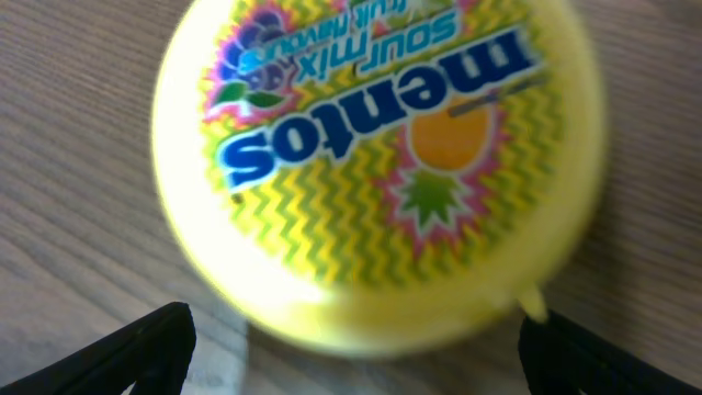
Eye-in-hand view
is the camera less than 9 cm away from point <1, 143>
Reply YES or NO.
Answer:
NO
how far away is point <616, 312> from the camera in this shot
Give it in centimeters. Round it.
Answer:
11 cm
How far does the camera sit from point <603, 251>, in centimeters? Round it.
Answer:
12 cm
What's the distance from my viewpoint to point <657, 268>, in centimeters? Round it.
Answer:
12 cm
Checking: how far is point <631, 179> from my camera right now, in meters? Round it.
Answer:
0.12 m
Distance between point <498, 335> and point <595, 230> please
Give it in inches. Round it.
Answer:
2 in
